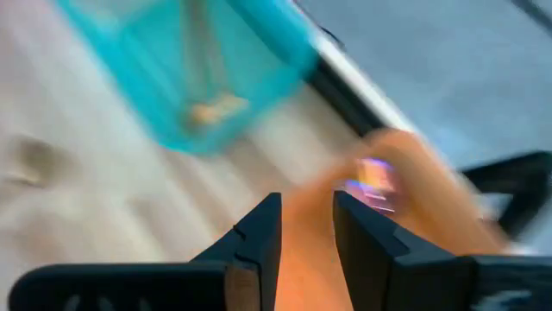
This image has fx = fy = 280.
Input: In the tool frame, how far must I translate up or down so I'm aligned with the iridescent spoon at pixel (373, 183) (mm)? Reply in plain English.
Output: The gripper's vertical error to the iridescent spoon at pixel (373, 183), expressed in its own frame, is 25 mm down.
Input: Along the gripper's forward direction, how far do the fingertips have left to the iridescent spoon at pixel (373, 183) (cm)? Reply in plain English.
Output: For the fingertips to be even with the iridescent spoon at pixel (373, 183), the arm must advance 7.0 cm.
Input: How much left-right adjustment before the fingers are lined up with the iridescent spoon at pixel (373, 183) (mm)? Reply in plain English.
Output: The off-center distance of the iridescent spoon at pixel (373, 183) from the gripper centerline is 49 mm to the right.
